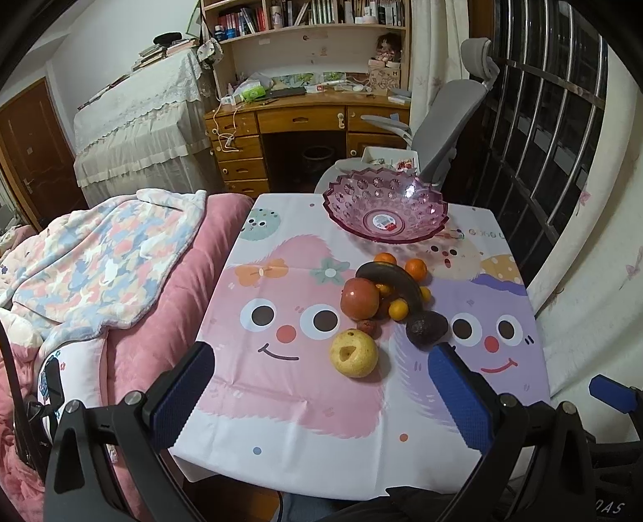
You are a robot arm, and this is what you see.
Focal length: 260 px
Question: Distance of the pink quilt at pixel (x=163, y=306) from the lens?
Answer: 62.3 cm

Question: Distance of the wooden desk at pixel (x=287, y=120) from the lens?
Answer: 125.8 cm

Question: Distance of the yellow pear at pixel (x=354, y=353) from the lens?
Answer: 33.4 cm

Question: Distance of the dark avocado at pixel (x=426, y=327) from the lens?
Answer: 35.8 cm

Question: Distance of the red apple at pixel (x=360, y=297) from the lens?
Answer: 39.2 cm

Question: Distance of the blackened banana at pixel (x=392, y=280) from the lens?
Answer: 40.6 cm

